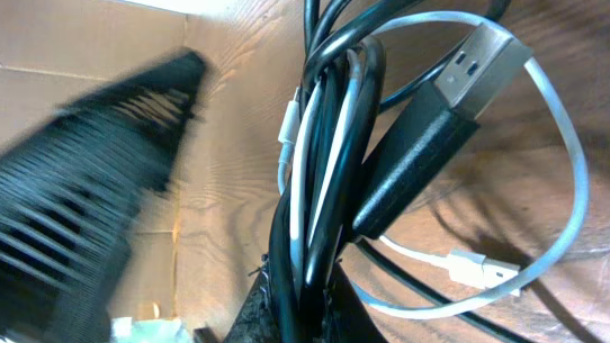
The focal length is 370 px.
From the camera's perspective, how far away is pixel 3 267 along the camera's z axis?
86 millimetres

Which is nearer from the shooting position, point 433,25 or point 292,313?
point 292,313

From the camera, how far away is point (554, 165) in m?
0.13

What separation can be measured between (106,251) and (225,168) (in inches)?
18.43

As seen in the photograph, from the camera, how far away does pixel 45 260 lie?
0.09 metres

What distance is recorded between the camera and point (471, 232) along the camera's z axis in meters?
0.17

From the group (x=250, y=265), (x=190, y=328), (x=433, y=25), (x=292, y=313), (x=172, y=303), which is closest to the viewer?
(x=292, y=313)

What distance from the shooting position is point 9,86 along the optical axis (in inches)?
30.90

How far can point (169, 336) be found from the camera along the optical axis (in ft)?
3.06

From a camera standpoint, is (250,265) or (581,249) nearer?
(581,249)

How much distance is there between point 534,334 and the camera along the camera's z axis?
0.460 ft

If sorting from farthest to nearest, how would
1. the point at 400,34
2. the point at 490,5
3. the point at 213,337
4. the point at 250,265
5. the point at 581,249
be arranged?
the point at 213,337, the point at 250,265, the point at 400,34, the point at 490,5, the point at 581,249

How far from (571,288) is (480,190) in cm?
4.8

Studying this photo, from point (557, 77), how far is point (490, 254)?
0.244 feet

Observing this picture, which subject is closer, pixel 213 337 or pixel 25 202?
pixel 25 202

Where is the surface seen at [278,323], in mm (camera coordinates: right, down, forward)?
(-5, 28, 67)

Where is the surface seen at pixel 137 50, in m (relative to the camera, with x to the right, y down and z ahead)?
(-0.435, -0.316, 0.920)

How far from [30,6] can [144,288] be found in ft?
2.39

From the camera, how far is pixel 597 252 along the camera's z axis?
122 millimetres

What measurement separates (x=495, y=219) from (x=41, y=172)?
15.9 cm

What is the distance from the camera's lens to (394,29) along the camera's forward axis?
21.1cm

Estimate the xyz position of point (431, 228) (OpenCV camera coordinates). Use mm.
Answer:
(63, 28, 185)
